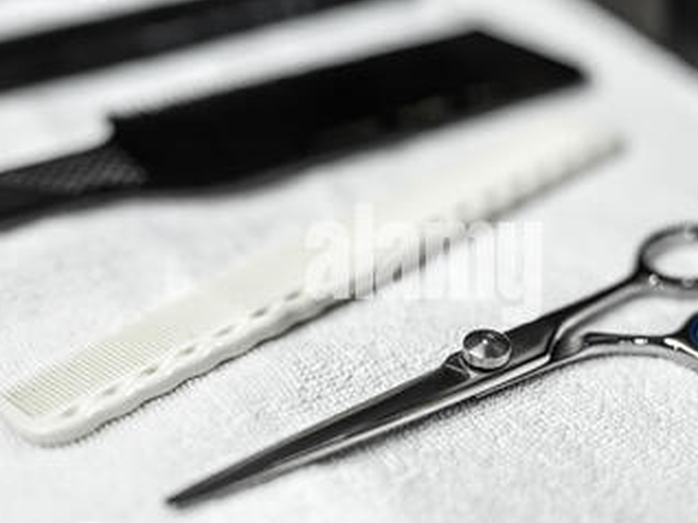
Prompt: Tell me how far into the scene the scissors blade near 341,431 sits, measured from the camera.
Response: around 40.8 cm

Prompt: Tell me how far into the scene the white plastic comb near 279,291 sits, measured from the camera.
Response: around 44.9 cm

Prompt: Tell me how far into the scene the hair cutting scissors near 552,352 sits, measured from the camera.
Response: around 43.4 cm

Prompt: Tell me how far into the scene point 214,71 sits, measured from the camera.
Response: around 57.3 cm

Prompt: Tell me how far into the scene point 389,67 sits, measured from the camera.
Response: around 56.1 cm

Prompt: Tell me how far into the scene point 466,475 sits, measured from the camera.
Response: around 41.2 cm

